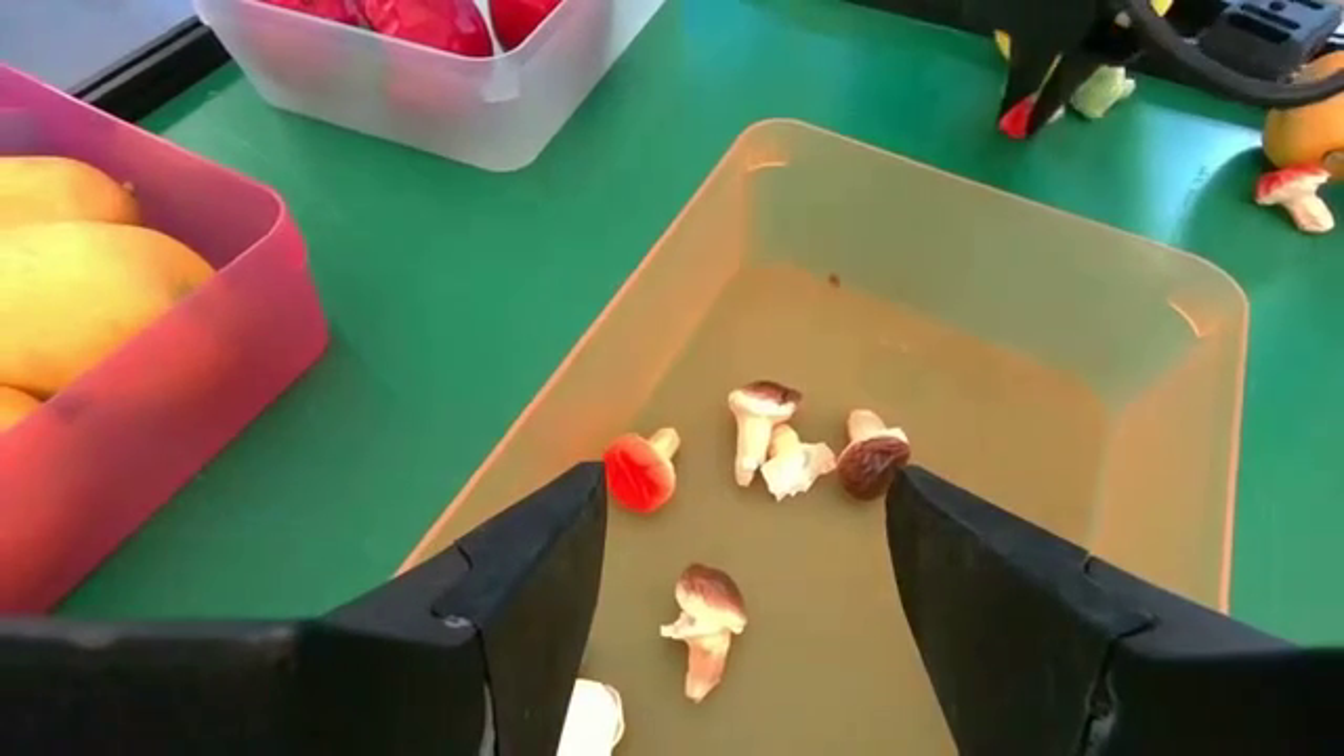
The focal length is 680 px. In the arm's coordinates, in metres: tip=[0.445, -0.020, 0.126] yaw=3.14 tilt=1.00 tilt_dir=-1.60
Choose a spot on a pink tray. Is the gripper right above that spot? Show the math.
Pink tray: pixel (99, 458)
Where the gripper would land: (692, 690)
Gap right in the picture ≈ -0.189 m
Gap up in the picture ≈ 0.058 m
Picture right, in the arm's axes = (cos(yaw), sin(yaw)) = (cos(3.14), sin(3.14)) = (-1.000, 0.002)
Picture up, in the arm's axes = (-sin(yaw), cos(yaw)) = (-0.002, -1.000)
Move = gap right × picture right + gap up × picture up = -0.189 × (-1.000, 0.002) + 0.058 × (-0.002, -1.000) = (0.189, -0.058) m
New position = tip + move = (0.445, -0.020) + (0.189, -0.058) = (0.634, -0.078) m
Length of the move = √(0.189² + (-0.058)²) = 0.198 m
Lined up (within 0.02 m)? 0.198 ≥ 0.02, so no
